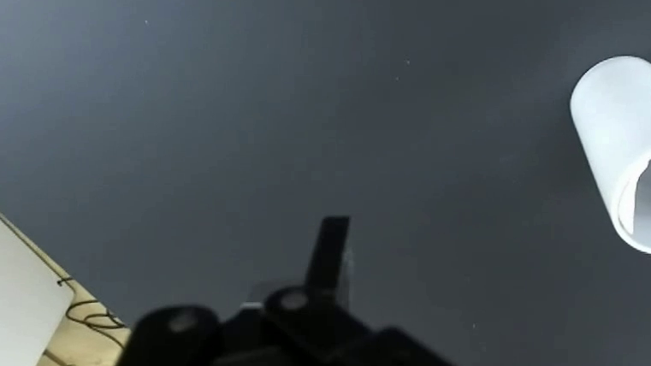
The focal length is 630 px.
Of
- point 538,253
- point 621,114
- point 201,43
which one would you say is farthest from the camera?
point 538,253

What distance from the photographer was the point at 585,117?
411 millimetres

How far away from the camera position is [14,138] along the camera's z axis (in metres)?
0.508

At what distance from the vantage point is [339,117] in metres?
0.474

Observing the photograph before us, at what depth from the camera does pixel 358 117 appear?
18.61 inches

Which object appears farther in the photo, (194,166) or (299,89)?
(194,166)

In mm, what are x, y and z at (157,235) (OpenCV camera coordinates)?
(-139, 44, 553)

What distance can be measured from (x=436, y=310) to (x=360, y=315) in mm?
71

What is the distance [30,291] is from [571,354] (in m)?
1.320

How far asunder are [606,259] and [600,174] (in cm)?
19.1

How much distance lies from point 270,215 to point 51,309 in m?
1.236

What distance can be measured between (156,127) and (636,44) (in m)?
0.357

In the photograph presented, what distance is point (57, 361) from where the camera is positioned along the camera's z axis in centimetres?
182.7

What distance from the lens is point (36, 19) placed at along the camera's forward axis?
0.450 metres

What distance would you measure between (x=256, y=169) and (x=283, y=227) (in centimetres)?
6.0

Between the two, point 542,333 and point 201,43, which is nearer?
point 201,43

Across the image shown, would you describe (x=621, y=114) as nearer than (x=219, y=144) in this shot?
Yes

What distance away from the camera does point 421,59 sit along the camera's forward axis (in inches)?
17.37

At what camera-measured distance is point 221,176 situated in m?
0.513

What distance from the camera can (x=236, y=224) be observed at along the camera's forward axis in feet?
1.774

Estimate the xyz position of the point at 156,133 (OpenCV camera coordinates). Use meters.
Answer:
(-0.126, -0.038, 0.495)

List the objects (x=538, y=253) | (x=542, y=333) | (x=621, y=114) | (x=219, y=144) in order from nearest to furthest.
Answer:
(x=621, y=114) → (x=219, y=144) → (x=538, y=253) → (x=542, y=333)

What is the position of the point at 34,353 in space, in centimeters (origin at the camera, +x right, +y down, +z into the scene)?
(-63.8, 37.9, 150.4)
